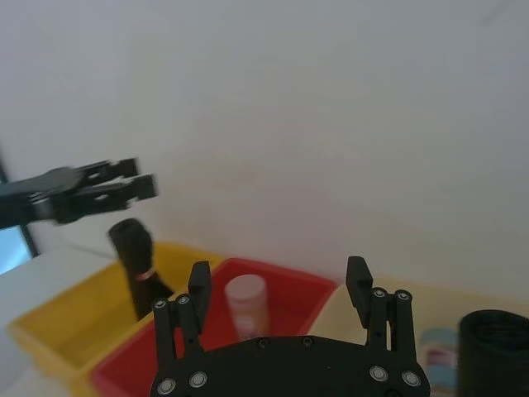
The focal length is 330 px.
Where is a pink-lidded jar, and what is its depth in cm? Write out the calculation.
Location: (246, 295)
Edges: (230, 310), (267, 302)
Size in the image = √((267 − 230)² + (310 − 302)²) = 38 px
Physical size ≈ 4.7 cm
Depth = focal length × physical size ÷ size in the image = 330 × 4.7 ÷ 38 = 40.8 cm
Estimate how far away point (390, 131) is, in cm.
32.7
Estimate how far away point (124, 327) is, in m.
0.489
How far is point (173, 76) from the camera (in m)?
0.448
